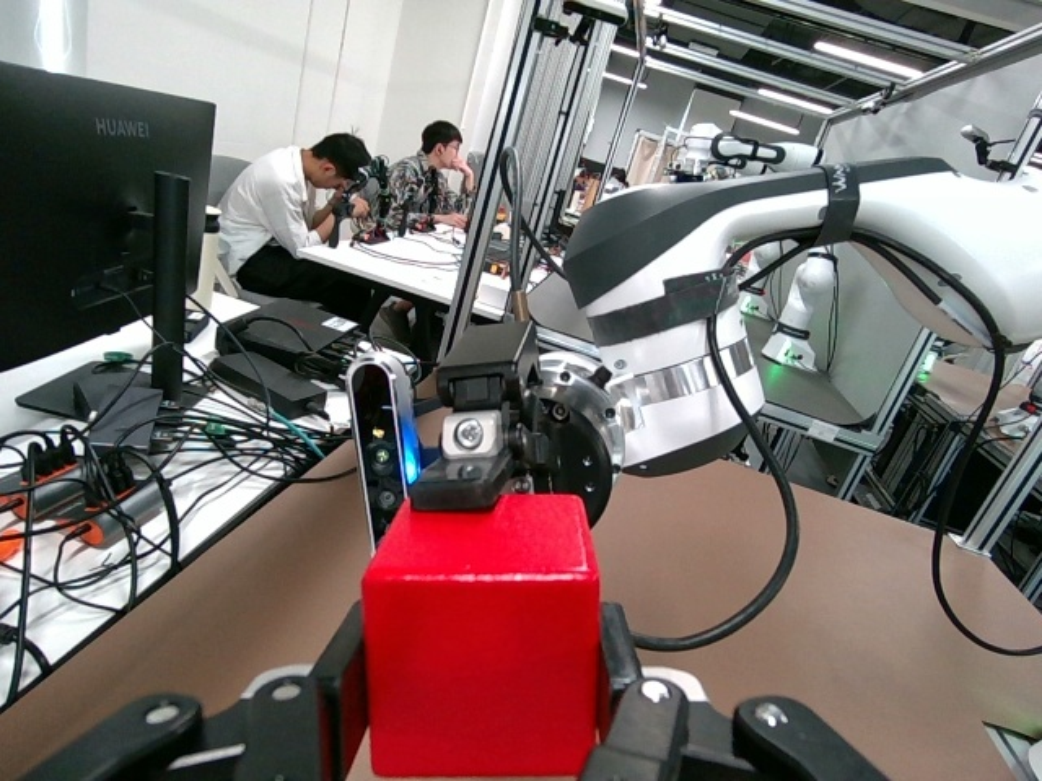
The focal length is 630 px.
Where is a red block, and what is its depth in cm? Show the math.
Position in the image: (479, 601)
Opposite edges: (363, 635), (598, 635)
Size in pixels = 598 - 363 = 235 px
Physical size ≈ 4.7 cm
Depth = focal length · physical size / size in pixels = 630 · 4.7 / 235 = 12.6 cm
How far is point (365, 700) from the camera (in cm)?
13.9
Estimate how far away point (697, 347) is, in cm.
37.2
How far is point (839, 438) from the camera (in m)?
2.046
